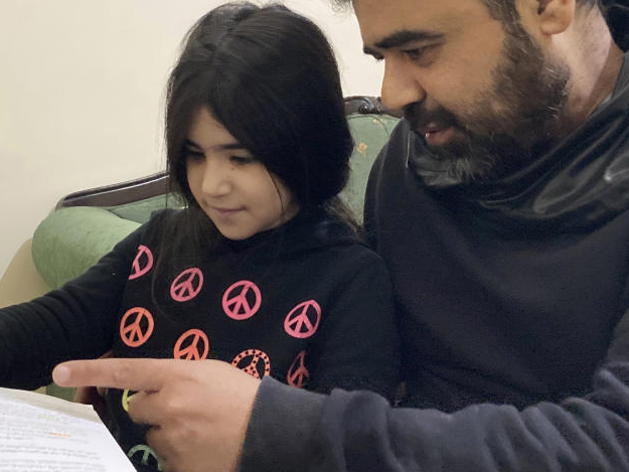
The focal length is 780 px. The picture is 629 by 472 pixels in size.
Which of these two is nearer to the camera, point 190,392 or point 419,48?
point 190,392

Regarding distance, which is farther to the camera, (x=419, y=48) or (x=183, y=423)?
(x=419, y=48)

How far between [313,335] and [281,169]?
21 centimetres

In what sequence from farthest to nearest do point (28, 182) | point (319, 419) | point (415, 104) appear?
point (28, 182), point (415, 104), point (319, 419)

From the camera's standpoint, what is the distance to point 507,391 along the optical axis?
0.83 meters

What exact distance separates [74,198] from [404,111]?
124cm

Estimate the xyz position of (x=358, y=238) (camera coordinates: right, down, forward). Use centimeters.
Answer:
(5, 0, 101)

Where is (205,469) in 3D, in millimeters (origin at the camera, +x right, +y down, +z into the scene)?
(-86, 182, 610)

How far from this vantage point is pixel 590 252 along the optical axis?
2.56 ft

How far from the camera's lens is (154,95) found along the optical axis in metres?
2.05

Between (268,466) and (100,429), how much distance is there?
154mm

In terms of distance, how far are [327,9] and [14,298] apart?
120cm

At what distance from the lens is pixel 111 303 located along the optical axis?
3.42ft

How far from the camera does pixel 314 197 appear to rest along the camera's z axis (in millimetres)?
1010

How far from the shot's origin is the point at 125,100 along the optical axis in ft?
6.59

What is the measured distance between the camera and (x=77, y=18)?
1900 millimetres

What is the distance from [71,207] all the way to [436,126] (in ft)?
4.09

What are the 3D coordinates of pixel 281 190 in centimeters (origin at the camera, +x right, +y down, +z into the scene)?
(-4, -6, 97)

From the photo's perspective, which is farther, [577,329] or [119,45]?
[119,45]

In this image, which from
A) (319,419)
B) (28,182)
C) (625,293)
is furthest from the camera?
(28,182)

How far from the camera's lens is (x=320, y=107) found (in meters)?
0.98

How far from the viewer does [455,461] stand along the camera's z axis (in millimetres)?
595
